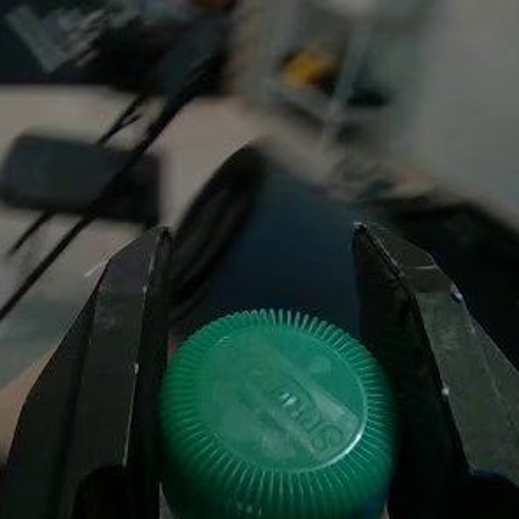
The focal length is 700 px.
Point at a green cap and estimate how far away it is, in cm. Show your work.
Position in the image: (276, 430)
Opposite edges: (163, 445), (395, 445)
Span in the image = 395 - 163 = 232 px
Physical span ≈ 2.5 cm
Distance = focal length · physical span / span in the image = 700 · 2.5 / 232 = 7.5 cm
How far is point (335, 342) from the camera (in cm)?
8.4
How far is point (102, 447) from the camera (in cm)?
6.6
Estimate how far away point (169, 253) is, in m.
0.097
